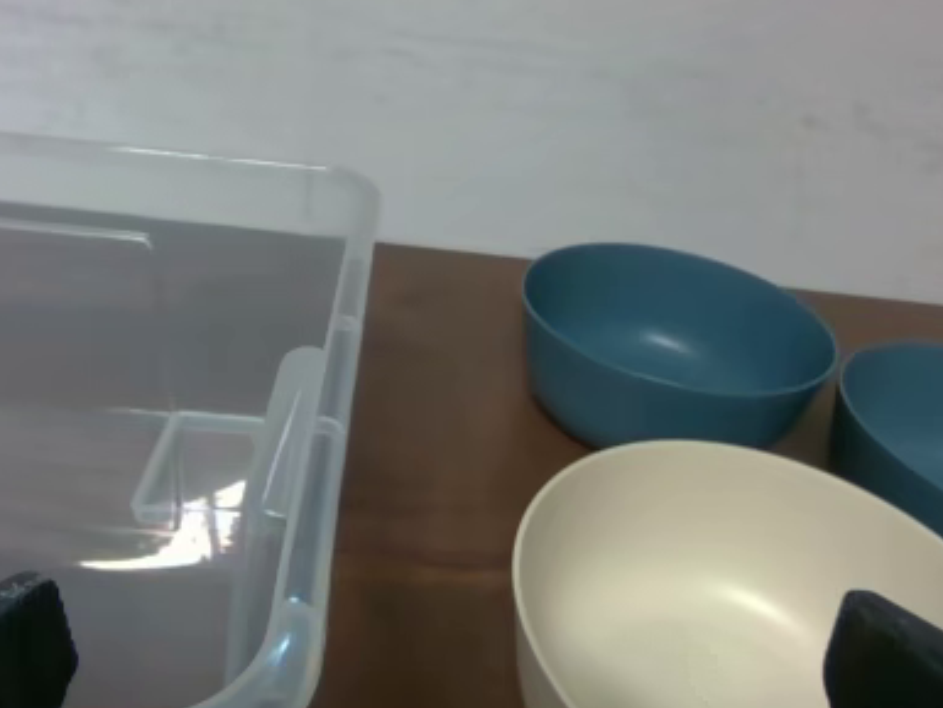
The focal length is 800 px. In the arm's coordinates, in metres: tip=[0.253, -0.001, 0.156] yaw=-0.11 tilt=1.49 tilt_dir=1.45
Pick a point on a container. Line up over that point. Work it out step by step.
Container: at (11, 334)
Where the gripper would land: below the image
Gap right in the image ≈ -0.198 m
Gap up in the image ≈ 0.270 m
Image right, in the arm's axes = (cos(yaw), sin(yaw)) = (cos(-0.11), sin(-0.11)) = (0.994, -0.110)
Image up, in the arm's axes = (-sin(yaw), cos(yaw)) = (0.110, 0.994)
Move = gap right * image right + gap up * image up = -0.198 * (0.994, -0.110) + 0.270 * (0.110, 0.994) = (-0.167, 0.290) m
New position = tip + move = (0.253, -0.001) + (-0.167, 0.290) = (0.086, 0.289) m
Length of the move = sqrt((-0.167)^2 + 0.290^2) = 0.335 m
Lined up to begin with (within 0.02 m)? 0.335 >= 0.02, so no
